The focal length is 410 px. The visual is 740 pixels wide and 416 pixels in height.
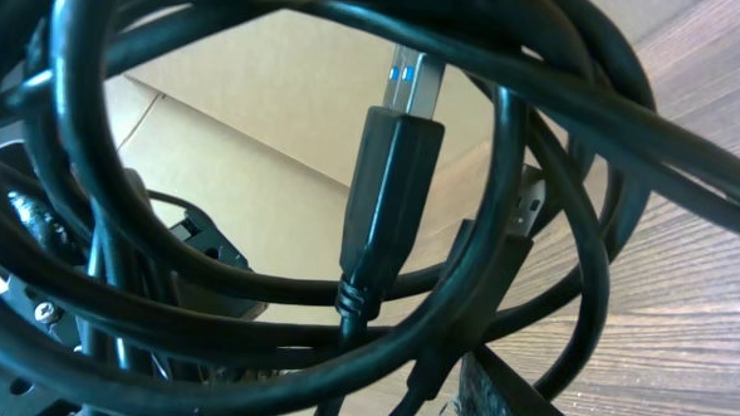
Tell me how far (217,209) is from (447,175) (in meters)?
0.57

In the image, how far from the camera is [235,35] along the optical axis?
0.77m

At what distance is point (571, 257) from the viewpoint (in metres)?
0.50

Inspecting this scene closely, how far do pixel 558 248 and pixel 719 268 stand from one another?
0.18 m

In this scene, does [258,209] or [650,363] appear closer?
[650,363]

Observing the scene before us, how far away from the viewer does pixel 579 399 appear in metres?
0.42

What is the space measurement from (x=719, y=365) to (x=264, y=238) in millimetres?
914

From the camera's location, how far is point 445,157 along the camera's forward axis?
2.928 ft

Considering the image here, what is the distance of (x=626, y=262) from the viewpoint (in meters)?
0.43

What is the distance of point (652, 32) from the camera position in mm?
531

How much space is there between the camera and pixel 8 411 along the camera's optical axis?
0.14 m

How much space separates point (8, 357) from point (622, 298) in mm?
484

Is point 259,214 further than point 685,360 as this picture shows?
Yes

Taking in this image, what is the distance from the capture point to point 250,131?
3.368ft

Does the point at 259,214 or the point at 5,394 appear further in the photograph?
the point at 259,214

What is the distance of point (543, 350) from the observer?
0.48 m

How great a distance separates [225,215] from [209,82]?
12.53 inches

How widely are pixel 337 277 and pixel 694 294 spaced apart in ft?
2.78

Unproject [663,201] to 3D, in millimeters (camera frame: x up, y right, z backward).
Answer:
(7, 311, -424)

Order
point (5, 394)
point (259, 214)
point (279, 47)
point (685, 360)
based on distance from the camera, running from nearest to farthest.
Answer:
point (5, 394) → point (685, 360) → point (279, 47) → point (259, 214)

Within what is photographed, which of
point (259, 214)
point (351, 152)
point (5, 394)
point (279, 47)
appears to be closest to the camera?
point (5, 394)

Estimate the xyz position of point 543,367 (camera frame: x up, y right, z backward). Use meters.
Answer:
(-0.186, 0.202, -0.471)

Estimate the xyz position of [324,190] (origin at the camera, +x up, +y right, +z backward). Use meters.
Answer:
(0.050, -0.128, -1.159)
